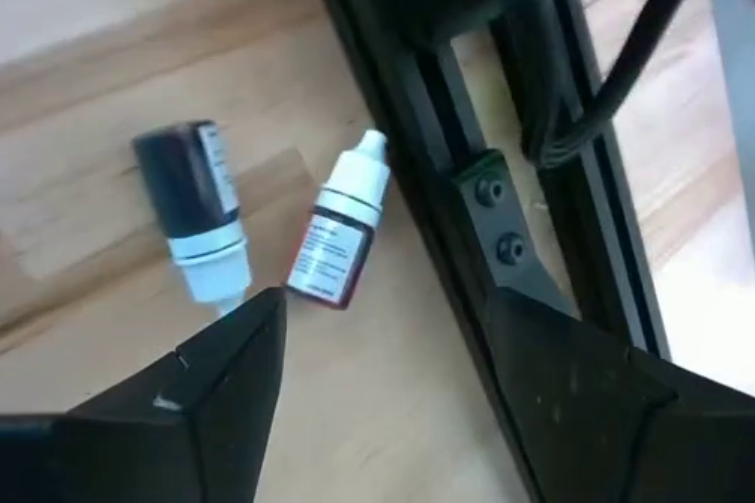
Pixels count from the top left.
Input: On which side, left or right, of the fingers is the black frame rail located at (476, 188)?
Output: right
Input: How deep is the black frame rail located at (476, 188) relative to the fingertips, in the gripper's pointing direction? Report lengths in mm.
Output: 37
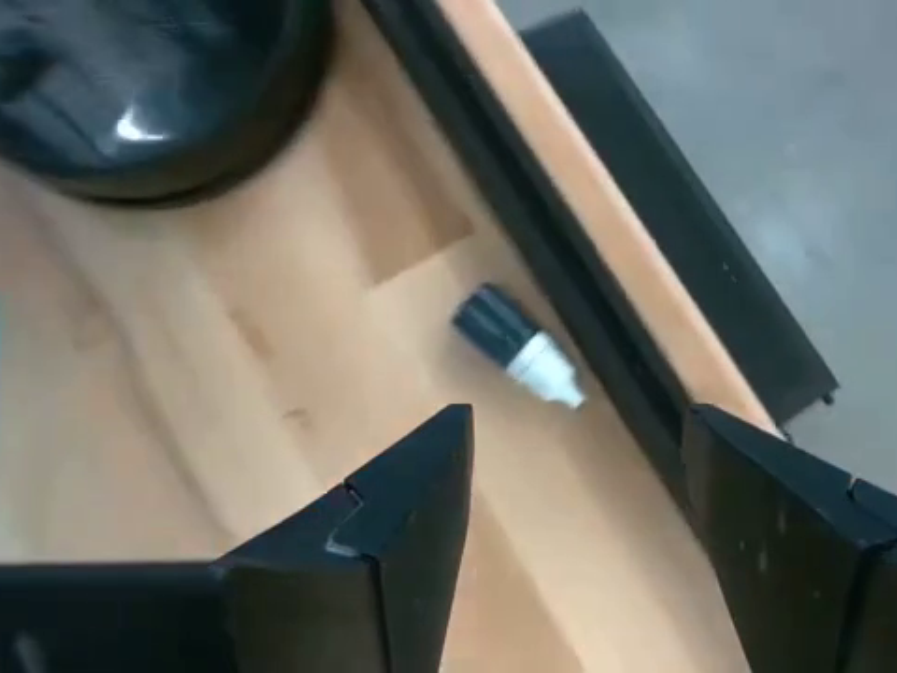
Input: On which side, left or right, of the fingers is the stray bottle located at (514, 350)?
Output: left
Input: How deep is the stray bottle located at (514, 350) relative to the fingertips, in the gripper's pointing direction? Report lengths in mm.
Output: 85
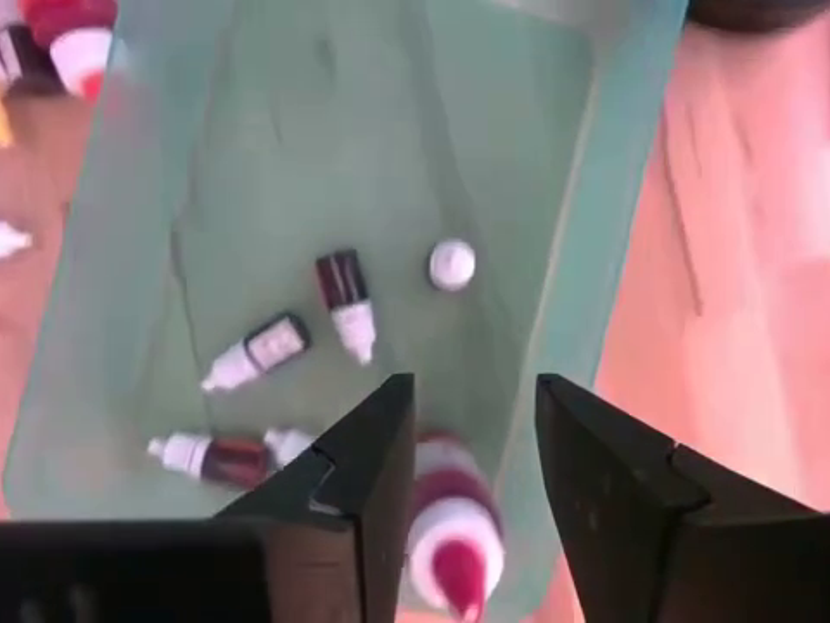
Input: How deep is the red bottle located at (452, 526) relative to the fingertips, in the gripper's pointing direction? Report lengths in mm.
Output: 34
